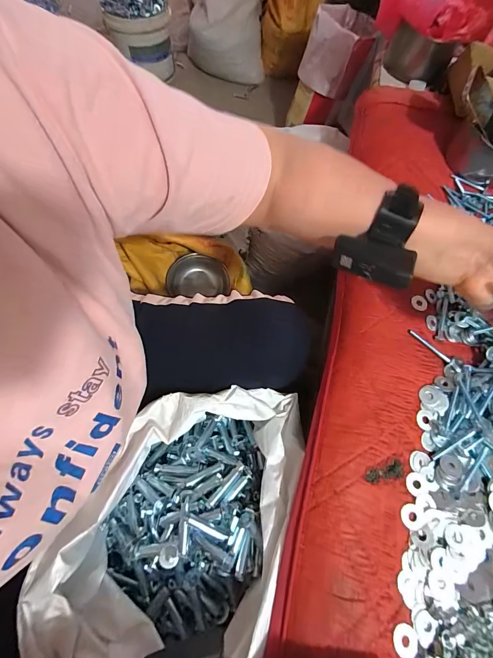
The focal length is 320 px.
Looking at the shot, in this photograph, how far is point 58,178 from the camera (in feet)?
0.583

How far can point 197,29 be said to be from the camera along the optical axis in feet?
3.595

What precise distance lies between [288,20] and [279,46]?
125 mm

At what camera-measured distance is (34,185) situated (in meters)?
0.174

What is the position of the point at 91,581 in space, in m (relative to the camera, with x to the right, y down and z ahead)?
(-0.170, 0.271, 0.408)

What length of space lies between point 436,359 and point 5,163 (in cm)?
45.2

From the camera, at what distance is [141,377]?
1.227 feet

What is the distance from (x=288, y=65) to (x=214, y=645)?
168.4 cm

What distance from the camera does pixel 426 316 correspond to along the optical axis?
0.412 metres

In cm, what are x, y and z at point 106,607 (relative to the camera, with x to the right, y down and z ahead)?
(-14.5, 28.3, 39.0)

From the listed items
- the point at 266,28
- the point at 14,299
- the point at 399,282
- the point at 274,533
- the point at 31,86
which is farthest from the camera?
the point at 266,28

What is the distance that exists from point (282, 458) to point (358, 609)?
0.148 m

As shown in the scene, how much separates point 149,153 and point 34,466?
0.776 ft

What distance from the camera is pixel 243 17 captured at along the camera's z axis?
106.4cm

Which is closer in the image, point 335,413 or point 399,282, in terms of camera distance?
point 399,282

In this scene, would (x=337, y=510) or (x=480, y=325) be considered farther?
(x=480, y=325)

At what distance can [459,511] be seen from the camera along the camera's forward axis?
1.115ft

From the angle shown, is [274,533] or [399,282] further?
[274,533]

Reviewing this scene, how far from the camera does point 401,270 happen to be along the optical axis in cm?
25.8

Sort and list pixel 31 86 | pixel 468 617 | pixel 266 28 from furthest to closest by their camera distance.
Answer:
pixel 266 28 > pixel 468 617 > pixel 31 86

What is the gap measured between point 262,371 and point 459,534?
0.253 m

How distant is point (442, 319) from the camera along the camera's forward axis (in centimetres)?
40.8

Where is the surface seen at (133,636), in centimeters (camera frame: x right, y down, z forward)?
(-10.9, 29.4, 36.9)
